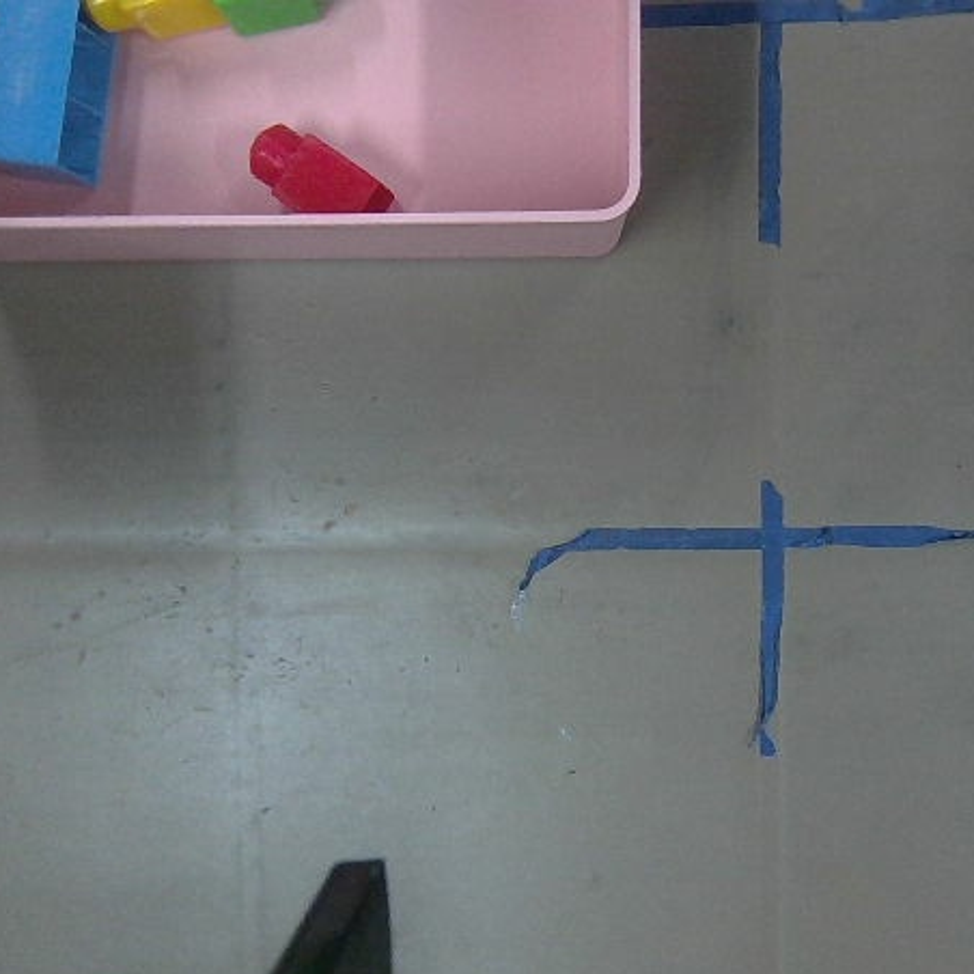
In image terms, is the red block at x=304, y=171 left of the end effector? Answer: yes
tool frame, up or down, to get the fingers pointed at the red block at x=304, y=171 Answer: up
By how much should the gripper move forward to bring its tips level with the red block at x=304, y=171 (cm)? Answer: 29.1cm
